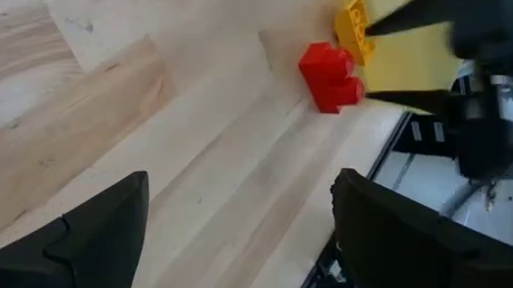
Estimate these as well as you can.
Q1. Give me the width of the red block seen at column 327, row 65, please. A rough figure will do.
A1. roughly 4 cm

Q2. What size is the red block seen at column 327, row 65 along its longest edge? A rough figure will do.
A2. I make the red block seen at column 327, row 65 about 6 cm.

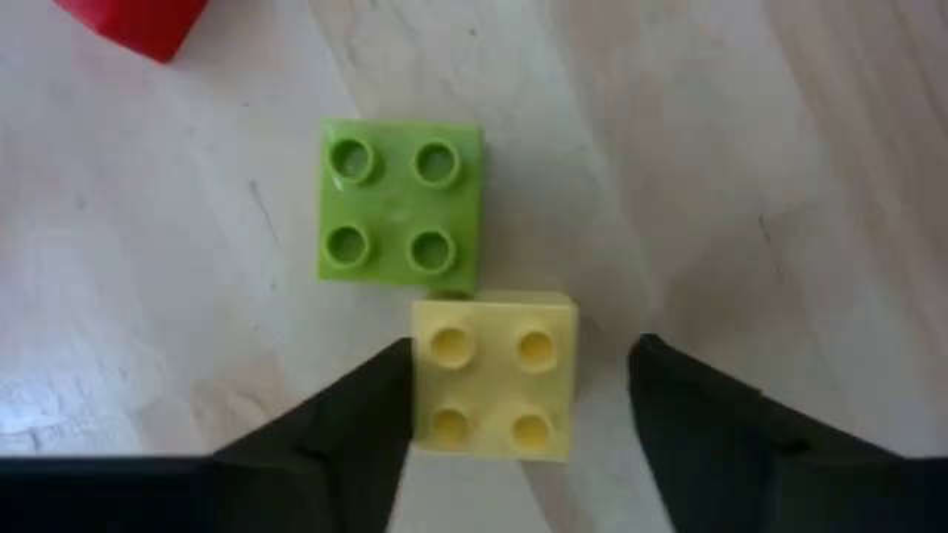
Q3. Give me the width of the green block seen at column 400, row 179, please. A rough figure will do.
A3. roughly 3 cm

